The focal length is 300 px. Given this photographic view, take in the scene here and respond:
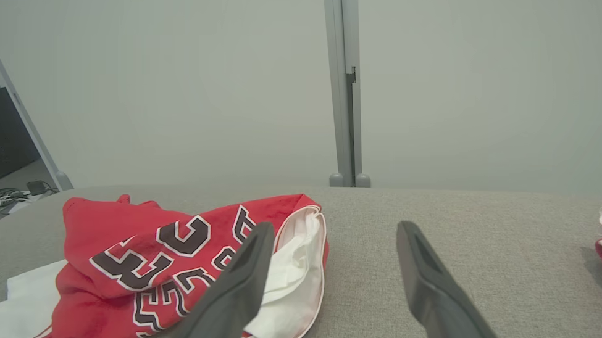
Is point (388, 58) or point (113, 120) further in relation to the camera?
point (113, 120)

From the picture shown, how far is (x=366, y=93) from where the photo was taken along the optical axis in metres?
0.71

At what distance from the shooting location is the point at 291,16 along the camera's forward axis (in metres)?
0.69

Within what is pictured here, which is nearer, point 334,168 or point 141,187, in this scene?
point 141,187

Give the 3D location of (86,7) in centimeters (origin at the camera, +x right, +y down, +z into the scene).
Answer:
(-52.3, -39.4, 82.0)

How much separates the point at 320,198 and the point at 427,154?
401 mm

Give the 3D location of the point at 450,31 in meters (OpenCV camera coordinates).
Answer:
(0.297, -0.273, 0.609)

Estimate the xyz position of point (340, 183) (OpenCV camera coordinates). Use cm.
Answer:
(10.8, 4.0, 83.2)

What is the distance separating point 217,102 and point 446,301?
0.83 metres

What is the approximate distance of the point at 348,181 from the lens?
2.721 feet

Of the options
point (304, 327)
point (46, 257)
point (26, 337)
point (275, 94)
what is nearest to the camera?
point (304, 327)

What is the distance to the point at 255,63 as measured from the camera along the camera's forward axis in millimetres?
761

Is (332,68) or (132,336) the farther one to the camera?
(332,68)

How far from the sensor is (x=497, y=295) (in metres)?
0.24

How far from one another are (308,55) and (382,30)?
6.65 inches

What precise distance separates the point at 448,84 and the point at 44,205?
0.82 meters

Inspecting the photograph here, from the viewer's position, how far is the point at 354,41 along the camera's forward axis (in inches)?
26.63

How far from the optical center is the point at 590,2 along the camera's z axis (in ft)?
1.69

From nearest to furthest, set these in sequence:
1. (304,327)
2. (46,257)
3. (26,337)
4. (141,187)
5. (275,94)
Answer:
(304,327) < (26,337) < (46,257) < (141,187) < (275,94)

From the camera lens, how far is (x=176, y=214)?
328 mm

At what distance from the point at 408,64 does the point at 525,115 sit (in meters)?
0.28

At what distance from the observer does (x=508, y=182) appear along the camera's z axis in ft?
2.27

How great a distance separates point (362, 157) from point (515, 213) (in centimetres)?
44.7
